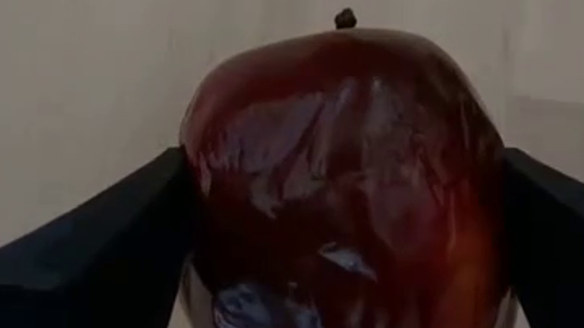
> How far do the arm's fingertips sit from the dark red apple? [cm]
2.6 cm
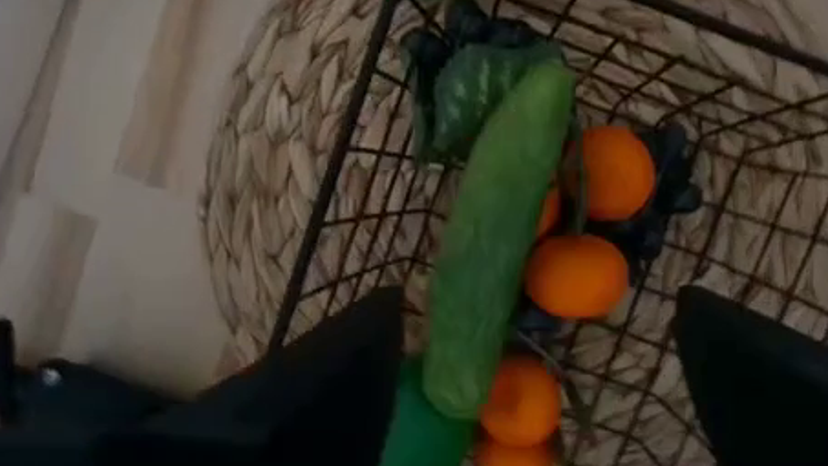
> How far do the arm's fingertips sit from the long cucumber at (492, 234)? [cm]
10.9 cm
